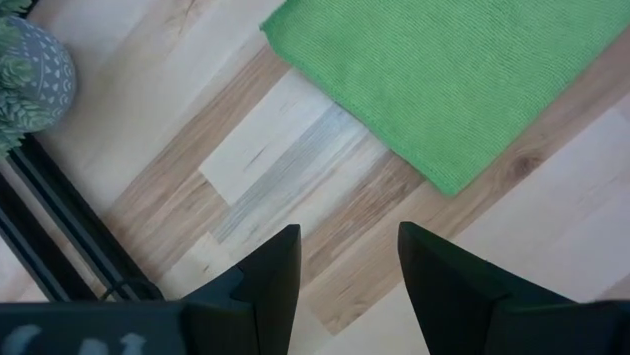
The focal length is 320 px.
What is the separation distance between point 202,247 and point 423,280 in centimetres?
22.9

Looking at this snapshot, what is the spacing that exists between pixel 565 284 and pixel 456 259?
200 mm

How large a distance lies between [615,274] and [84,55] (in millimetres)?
451

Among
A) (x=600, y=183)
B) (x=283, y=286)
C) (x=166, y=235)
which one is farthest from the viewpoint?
(x=166, y=235)

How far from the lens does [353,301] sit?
24.6 cm

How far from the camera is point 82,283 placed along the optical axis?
0.965ft

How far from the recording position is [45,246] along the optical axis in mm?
298

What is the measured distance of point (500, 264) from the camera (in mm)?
222

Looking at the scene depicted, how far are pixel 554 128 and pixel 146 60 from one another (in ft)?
1.051

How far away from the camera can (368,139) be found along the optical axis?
240 millimetres

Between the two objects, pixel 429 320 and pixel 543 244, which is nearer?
pixel 429 320

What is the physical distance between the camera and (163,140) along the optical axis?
0.916ft

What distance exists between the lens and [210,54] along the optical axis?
26.7cm

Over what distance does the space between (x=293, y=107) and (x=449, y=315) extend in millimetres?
205

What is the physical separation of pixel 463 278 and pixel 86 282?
13.44 inches

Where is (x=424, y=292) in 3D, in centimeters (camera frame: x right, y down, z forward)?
(2.9, 3.0, 8.5)

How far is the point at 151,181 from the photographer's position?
0.283 metres

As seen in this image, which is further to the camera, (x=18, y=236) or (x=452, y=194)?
(x=18, y=236)

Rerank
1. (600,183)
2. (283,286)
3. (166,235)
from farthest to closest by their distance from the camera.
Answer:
(166,235)
(600,183)
(283,286)

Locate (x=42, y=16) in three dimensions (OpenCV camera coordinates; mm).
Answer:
(-255, -150, 304)

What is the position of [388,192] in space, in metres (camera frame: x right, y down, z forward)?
(0.054, 0.011, 0.238)

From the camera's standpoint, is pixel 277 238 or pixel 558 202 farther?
pixel 558 202

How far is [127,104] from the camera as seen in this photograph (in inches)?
11.28
